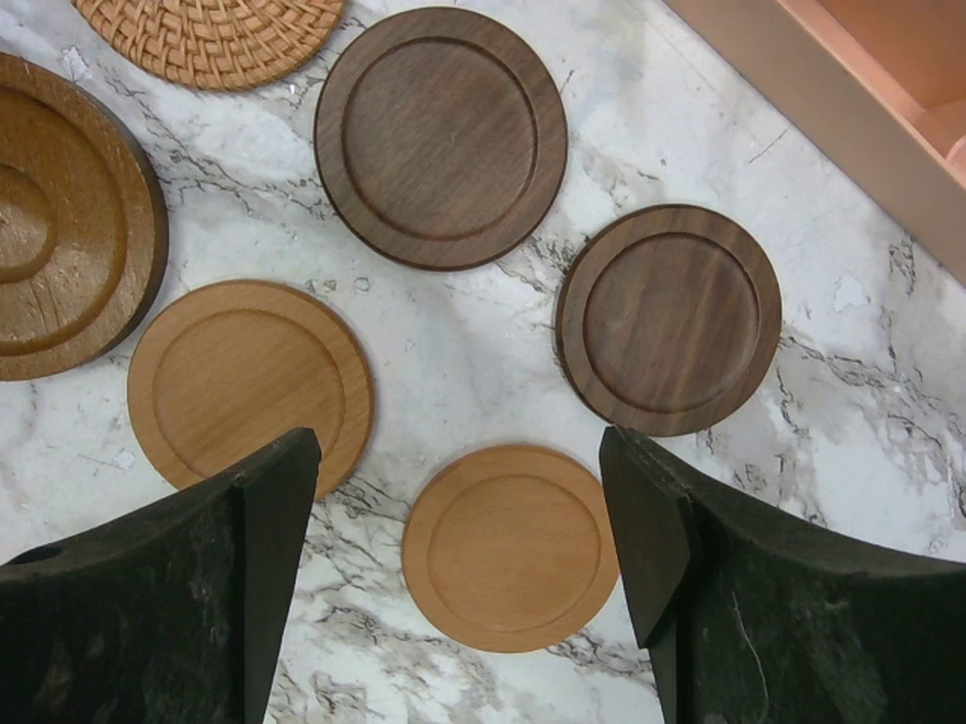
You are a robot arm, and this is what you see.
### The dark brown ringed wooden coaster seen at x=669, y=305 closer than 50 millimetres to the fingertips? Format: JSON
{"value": false}

